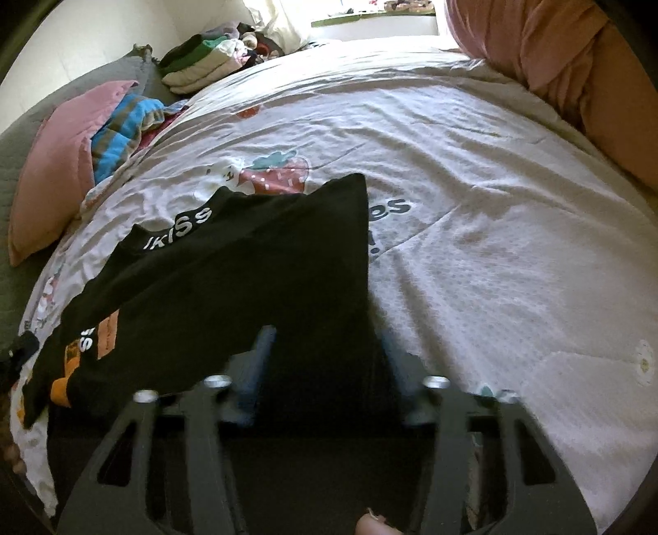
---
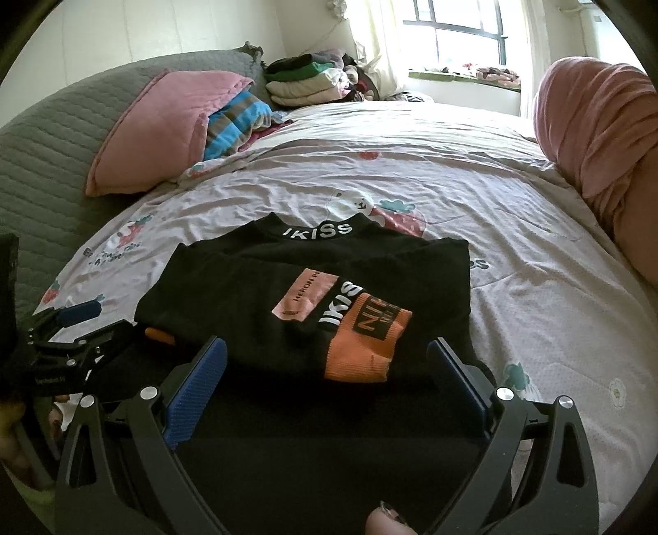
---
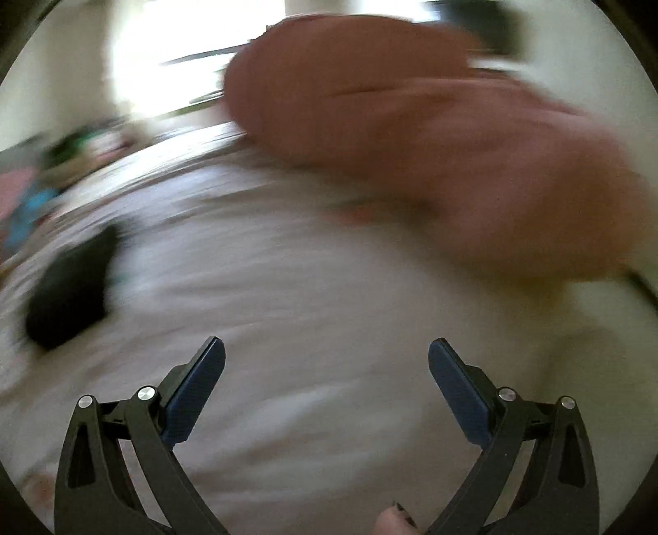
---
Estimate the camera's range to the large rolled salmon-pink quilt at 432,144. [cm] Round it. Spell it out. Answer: twenty centimetres
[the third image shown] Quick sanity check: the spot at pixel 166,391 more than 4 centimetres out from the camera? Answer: yes
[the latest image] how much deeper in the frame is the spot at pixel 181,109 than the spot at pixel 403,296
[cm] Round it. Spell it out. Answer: one hundred seventy-seven centimetres
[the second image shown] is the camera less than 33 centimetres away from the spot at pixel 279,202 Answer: no
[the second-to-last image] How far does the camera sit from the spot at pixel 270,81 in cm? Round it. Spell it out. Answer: one hundred forty-one centimetres
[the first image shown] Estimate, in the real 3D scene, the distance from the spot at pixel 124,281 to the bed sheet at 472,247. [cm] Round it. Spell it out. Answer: thirty-two centimetres
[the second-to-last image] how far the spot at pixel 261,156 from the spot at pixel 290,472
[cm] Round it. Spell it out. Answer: sixty-six centimetres
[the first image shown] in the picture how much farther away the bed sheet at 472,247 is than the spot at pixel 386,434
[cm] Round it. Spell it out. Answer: five centimetres
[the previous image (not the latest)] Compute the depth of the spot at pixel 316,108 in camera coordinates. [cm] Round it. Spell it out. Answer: one hundred thirty-two centimetres
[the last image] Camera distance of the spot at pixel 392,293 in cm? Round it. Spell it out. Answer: nineteen centimetres
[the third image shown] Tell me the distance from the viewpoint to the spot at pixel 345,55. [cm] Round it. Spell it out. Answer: twenty-three centimetres
